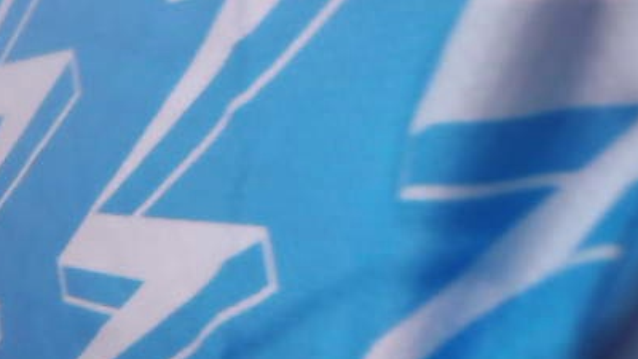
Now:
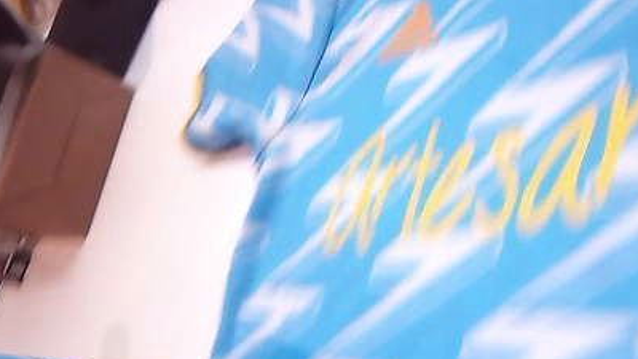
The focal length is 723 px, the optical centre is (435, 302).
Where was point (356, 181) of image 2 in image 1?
out of view
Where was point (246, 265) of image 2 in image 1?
out of view
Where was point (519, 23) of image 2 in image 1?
out of view
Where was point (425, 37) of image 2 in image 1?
out of view
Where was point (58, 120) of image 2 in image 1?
out of view
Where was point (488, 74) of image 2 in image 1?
out of view
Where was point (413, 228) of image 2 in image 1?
out of view
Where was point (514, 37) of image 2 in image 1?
out of view
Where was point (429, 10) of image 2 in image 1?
out of view
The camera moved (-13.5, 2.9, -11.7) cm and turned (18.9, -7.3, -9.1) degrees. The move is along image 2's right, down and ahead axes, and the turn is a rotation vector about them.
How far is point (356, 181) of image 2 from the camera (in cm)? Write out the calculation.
Same point in image 1: out of view, so can't triangulate
Depth: about 43.9 cm
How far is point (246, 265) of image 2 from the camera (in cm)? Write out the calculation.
Same point in image 1: out of view, so can't triangulate
Depth: about 49.6 cm
